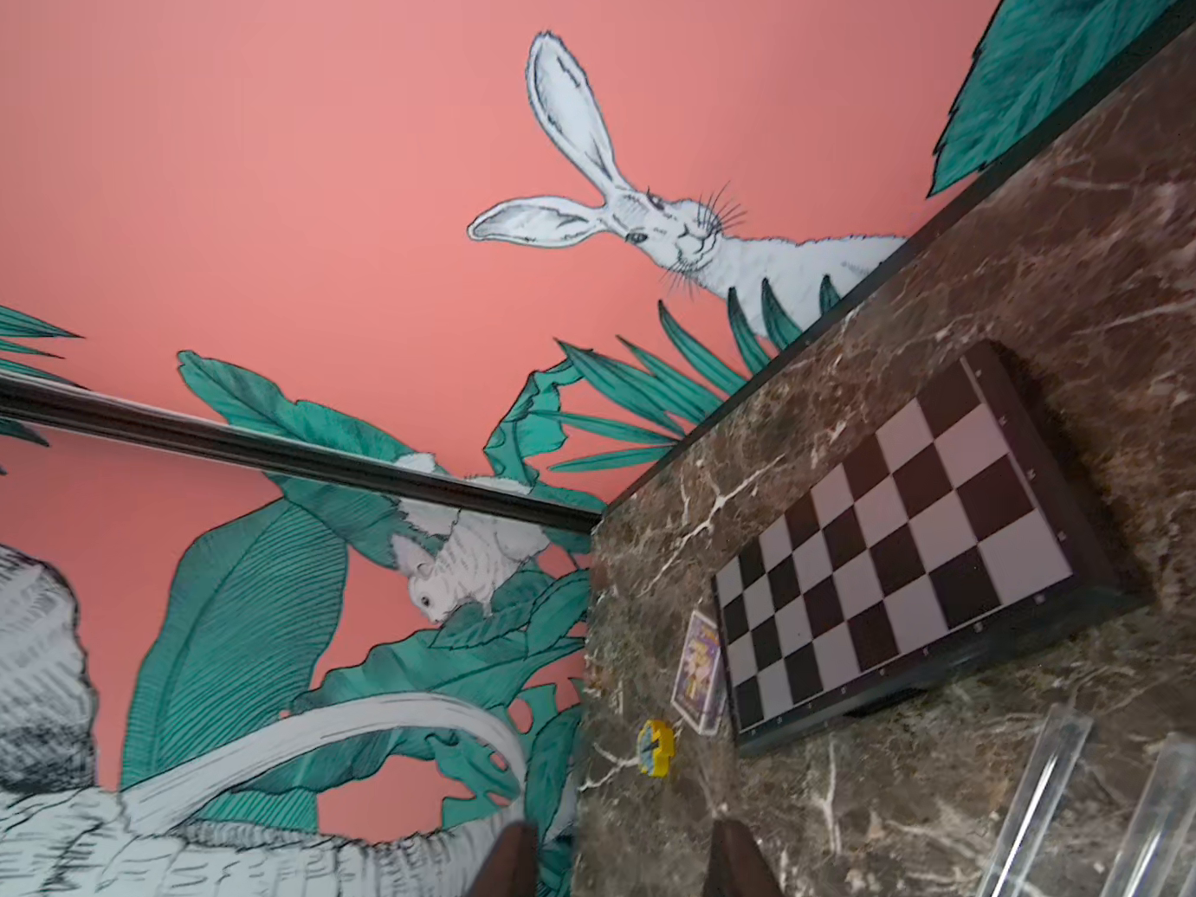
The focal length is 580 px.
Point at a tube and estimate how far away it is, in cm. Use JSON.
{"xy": [1064, 730], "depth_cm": 27.2}
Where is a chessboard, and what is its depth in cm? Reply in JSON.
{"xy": [937, 564], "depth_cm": 31.6}
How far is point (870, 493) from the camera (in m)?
0.367
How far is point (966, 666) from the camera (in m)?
0.305
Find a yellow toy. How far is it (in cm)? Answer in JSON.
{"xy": [655, 744], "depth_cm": 58.5}
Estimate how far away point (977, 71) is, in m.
0.344
